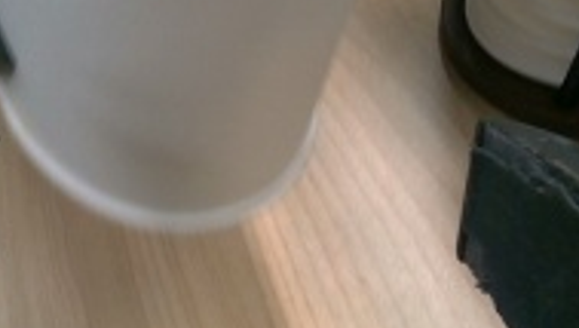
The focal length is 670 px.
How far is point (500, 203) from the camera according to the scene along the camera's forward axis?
92 mm

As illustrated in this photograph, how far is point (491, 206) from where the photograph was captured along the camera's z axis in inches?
3.68

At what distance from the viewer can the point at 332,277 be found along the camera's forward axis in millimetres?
227

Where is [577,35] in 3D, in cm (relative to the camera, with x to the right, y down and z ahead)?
(8.7, -4.0, 22.1)

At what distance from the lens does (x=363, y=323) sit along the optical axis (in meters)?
0.219

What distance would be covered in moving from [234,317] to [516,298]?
0.468 ft

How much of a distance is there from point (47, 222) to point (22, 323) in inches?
1.55

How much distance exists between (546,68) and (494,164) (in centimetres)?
16.2

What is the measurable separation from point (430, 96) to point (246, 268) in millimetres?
96

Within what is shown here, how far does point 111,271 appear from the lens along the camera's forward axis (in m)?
0.232

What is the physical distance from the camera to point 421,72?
0.885ft

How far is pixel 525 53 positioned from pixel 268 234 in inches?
4.19

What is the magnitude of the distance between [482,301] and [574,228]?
0.148m

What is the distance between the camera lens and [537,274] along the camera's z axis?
0.087m

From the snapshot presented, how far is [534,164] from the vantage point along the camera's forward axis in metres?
0.086

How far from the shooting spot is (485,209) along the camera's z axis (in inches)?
3.75

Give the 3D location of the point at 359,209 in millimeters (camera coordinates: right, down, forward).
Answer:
(23, 16, 240)

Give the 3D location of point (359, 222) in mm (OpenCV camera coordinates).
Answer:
(23, 19, 237)
